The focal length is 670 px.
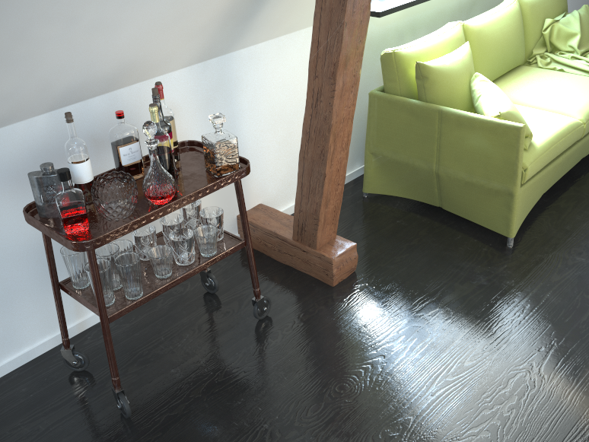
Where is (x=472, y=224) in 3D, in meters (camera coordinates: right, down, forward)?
(0.91, 0.02, 3.49)

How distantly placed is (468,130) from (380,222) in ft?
2.16

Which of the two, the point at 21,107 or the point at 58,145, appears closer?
the point at 21,107

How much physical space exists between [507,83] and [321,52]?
1.81m

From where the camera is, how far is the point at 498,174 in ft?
10.5

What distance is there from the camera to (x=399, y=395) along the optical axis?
2.45m

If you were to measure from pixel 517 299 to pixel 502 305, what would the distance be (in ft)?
0.28

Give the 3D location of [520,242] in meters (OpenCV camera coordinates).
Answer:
(1.10, 0.11, 3.32)

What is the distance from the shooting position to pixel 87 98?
253 centimetres

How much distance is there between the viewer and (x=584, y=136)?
12.0 ft

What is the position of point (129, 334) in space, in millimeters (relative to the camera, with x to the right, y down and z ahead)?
(-694, 478, 2812)

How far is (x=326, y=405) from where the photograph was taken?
241 cm

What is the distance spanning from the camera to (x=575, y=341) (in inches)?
105

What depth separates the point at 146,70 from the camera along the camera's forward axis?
8.65 ft

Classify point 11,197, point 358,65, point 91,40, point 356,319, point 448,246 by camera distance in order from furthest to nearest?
point 448,246 → point 356,319 → point 358,65 → point 11,197 → point 91,40

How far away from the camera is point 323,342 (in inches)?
107

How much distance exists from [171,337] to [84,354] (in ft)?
1.19

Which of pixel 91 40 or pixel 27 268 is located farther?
pixel 27 268

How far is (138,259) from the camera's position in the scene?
7.49ft

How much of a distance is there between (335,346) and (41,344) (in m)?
1.19

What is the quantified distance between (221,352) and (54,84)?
3.91 ft

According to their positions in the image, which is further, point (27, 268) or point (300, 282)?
point (300, 282)

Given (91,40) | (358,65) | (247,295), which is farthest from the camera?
(247,295)
